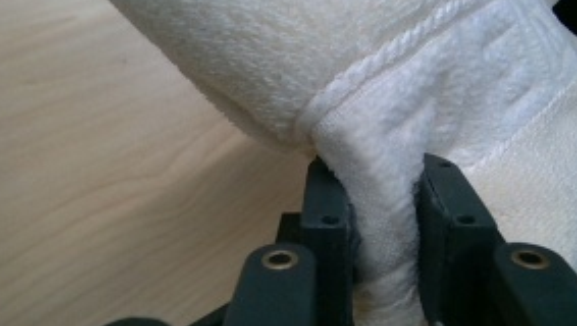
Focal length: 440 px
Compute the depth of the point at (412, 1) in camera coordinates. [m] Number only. 0.092
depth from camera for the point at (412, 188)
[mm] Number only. 91
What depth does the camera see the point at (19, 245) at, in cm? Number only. 22.1
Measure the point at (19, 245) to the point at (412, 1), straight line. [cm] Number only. 21.2
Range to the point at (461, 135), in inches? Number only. 4.2
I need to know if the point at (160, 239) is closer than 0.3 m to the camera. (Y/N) Y
